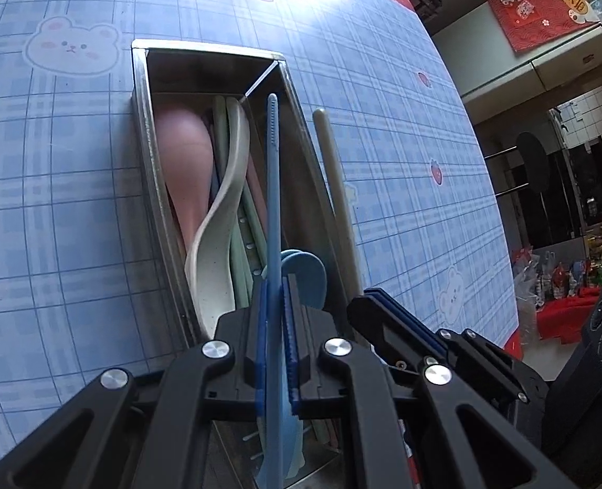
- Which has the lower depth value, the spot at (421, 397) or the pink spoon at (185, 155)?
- the spot at (421, 397)
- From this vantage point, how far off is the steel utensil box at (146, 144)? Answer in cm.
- 12.4 cm
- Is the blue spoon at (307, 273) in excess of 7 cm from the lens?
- yes
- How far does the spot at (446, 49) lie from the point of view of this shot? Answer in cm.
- 147.4 cm
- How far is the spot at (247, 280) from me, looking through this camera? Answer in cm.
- 18.3 cm
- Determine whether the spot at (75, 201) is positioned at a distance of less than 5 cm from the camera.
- no
